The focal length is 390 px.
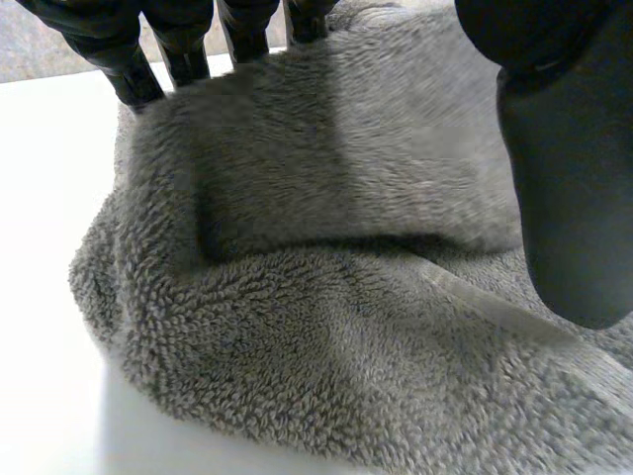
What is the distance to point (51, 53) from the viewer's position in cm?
56.9
